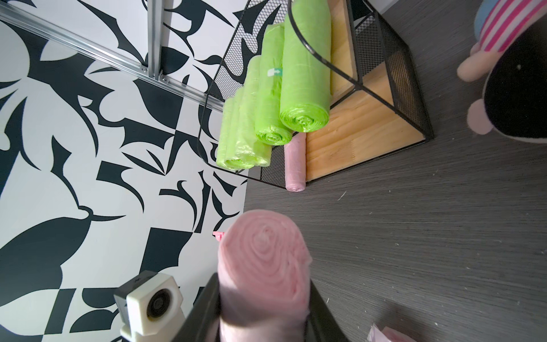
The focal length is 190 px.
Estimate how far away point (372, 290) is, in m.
0.278
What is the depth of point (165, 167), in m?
0.669
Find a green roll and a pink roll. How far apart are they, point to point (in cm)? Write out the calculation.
Green roll: pixel (272, 132), depth ≈ 23.0 cm
Pink roll: pixel (265, 259), depth ≈ 7.3 cm
Offset across the image ≈ 7.6 cm
Depth offset = 23.0 − 7.3 = 15.7 cm
Total distance = √(offset across the image² + depth offset²) = √(7.6² + 15.7²) = 17.4 cm
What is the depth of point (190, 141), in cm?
72.6
